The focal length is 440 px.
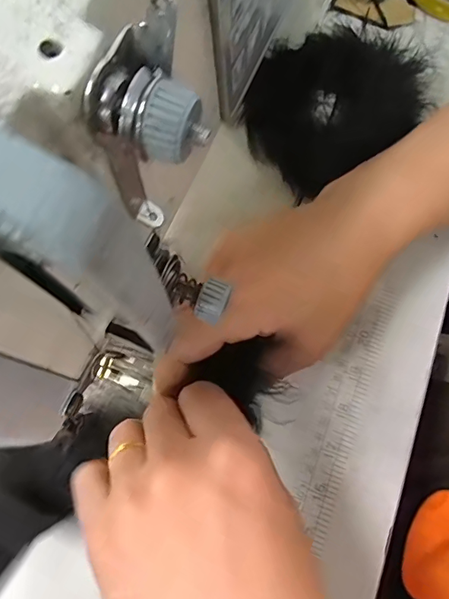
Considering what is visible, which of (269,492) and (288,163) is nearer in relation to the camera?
(269,492)

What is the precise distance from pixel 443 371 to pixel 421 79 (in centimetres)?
25.6

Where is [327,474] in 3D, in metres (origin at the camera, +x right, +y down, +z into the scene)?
(0.063, 0.107, 0.269)

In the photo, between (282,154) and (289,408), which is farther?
(282,154)

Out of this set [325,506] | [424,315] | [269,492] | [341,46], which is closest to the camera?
[269,492]

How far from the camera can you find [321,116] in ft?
1.114

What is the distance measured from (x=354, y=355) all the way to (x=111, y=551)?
188 mm

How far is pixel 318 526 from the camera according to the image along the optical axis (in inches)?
10.23

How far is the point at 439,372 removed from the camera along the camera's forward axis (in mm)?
417

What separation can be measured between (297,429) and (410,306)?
0.369 ft

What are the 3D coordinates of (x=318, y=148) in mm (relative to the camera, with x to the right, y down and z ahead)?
(66, -107, 310)

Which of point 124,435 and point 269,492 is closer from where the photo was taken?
point 269,492

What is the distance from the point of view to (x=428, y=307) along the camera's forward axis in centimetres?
29.7

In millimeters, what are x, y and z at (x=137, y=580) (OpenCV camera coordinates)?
(-31, 101, 159)

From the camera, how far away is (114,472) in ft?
0.632

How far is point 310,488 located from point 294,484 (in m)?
0.010

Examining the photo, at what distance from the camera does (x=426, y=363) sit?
0.287m

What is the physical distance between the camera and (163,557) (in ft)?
0.519

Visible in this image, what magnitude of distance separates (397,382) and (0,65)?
0.899 feet

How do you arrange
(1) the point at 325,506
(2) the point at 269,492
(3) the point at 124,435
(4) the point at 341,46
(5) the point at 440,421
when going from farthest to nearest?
(5) the point at 440,421
(4) the point at 341,46
(1) the point at 325,506
(3) the point at 124,435
(2) the point at 269,492

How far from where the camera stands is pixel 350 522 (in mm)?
261

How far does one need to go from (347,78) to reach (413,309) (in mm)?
184

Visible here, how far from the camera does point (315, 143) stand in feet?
1.019
